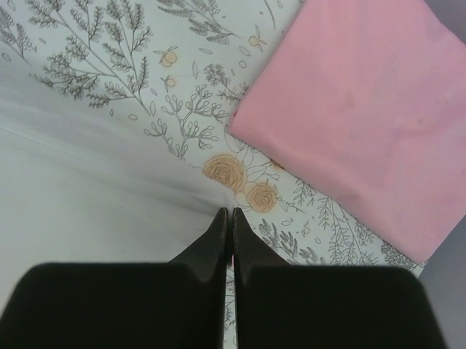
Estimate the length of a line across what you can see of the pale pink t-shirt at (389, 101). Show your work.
True span ≈ 19.9 cm
Endpoints: (325, 194), (442, 25)
Span in the image = sqrt((442 - 325)^2 + (194 - 25)^2) = 206 px
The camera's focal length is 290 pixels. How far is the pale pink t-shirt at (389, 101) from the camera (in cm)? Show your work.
Depth = focal length * true span / span in the image = 290 * 19.9 / 206 = 28.0 cm
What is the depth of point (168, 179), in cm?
23.3
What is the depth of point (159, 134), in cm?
23.4
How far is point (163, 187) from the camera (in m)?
0.234
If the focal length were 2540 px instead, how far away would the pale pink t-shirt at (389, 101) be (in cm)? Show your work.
Depth = focal length * true span / span in the image = 2540 * 19.9 / 206 = 245.4 cm
